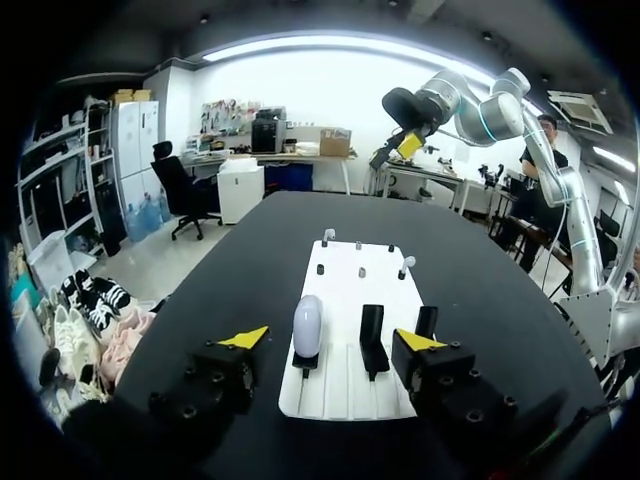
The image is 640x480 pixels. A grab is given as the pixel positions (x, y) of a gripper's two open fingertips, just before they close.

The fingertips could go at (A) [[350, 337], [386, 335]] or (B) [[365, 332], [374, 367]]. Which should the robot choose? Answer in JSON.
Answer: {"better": "A", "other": "too_narrow"}

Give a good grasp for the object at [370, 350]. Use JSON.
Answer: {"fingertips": [[347, 349], [391, 348]]}

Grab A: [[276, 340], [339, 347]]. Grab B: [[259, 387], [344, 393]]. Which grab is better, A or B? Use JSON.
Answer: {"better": "A", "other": "misses"}

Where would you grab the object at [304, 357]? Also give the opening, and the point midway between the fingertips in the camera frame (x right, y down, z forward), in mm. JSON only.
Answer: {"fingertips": [[282, 336], [334, 339]], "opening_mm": 46, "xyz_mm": [-23, 76, 175]}

